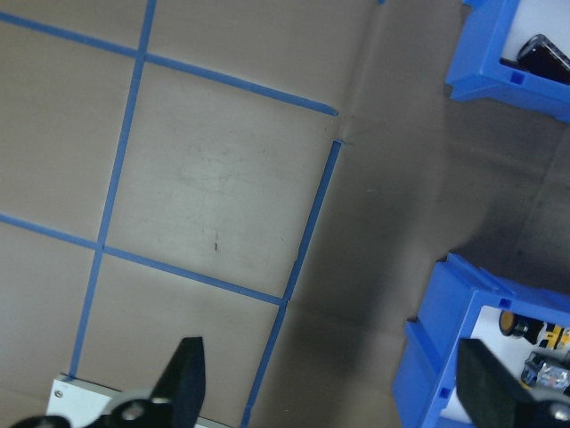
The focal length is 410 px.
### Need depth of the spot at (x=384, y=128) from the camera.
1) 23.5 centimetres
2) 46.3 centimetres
2) 46.3 centimetres

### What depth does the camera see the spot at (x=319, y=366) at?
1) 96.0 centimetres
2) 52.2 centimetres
2) 52.2 centimetres

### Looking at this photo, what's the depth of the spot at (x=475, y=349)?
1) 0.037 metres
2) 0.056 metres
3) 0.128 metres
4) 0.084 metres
3) 0.128 metres

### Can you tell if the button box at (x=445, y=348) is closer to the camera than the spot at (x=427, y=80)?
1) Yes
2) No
1) Yes

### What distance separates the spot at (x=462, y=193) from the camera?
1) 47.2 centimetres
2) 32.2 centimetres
1) 47.2 centimetres

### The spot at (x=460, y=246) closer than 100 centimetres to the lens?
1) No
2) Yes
2) Yes

